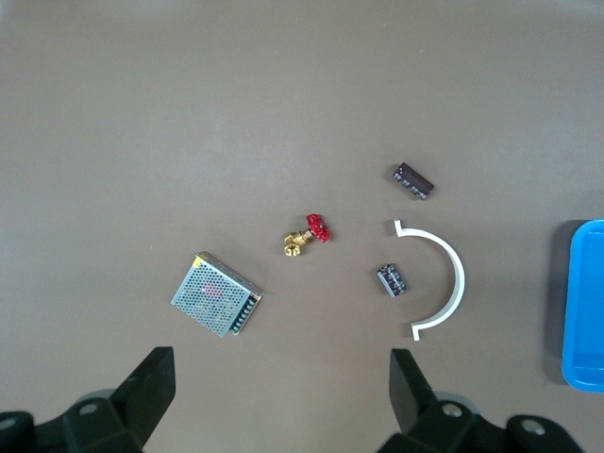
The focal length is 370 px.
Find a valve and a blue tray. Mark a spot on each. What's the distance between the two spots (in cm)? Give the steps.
Valve: at (317, 230), depth ≈ 56.9 cm
Blue tray: at (583, 329), depth ≈ 57.0 cm
Difference across the image ≈ 44.7 cm
Depth difference = 57.0 − 56.9 = 0.1 cm
Distance = √(difference across the image² + depth difference²) = √(44.7² + 0.1²) = 44.7 cm
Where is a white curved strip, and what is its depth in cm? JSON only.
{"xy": [447, 310], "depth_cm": 57.8}
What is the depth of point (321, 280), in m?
0.62
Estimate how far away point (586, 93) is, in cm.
53.7
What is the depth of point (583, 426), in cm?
58.9
